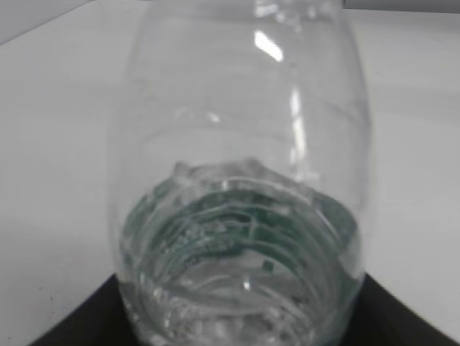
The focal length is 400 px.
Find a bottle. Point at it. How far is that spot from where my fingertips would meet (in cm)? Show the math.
Where the fingertips would meet: pixel (238, 291), depth ≈ 12.0 cm
Bottle: pixel (241, 171), depth ≈ 27.2 cm
Ahead = object depth − fingertip depth = 27.2 − 12.0 = 15.2 cm
Right of the fingertips ≈ 0.5 cm
Down from the fingertips ≈ -3.6 cm
Distance = √(ahead² + right² + down²) = √(15.2² + 0.5² + (-3.6)²) = 15.6 cm
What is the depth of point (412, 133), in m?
0.311
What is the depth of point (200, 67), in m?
0.410
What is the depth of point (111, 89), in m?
0.394
